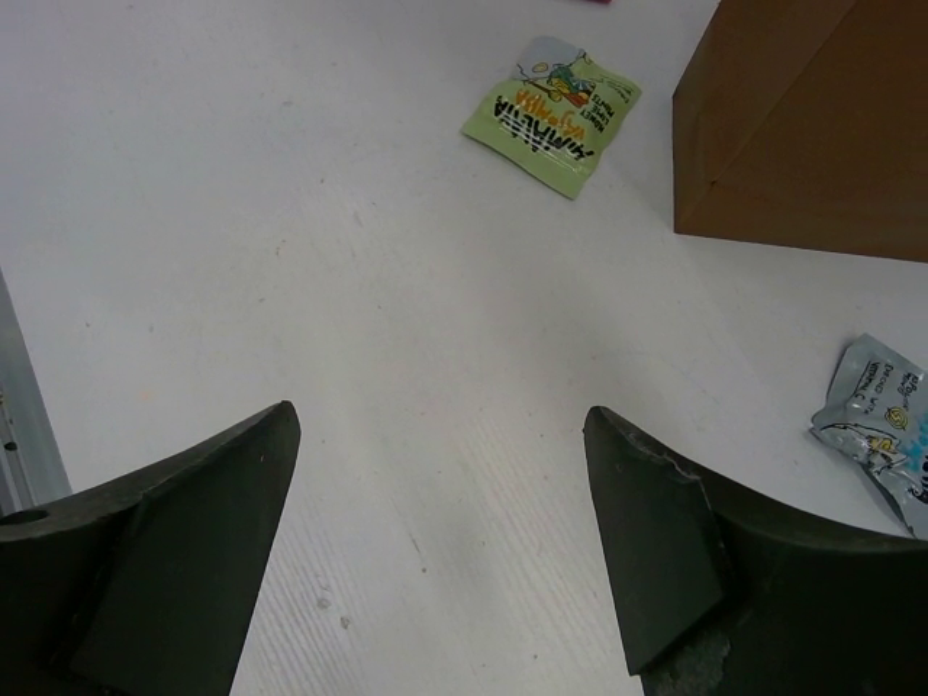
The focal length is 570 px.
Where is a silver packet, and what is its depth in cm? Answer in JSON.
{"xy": [885, 427], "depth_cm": 32.2}
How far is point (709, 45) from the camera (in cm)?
34.0
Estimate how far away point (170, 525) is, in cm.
8.6
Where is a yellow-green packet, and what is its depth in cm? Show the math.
Location: (550, 110)
Opposite edges: (504, 79), (607, 144)
Apparent size = sqrt((607 - 504)^2 + (144 - 79)^2) = 122 px
Real size: about 8.4 cm
Depth = focal length * real size / apparent size = 570 * 8.4 / 122 = 39.2 cm
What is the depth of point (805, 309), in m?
0.36
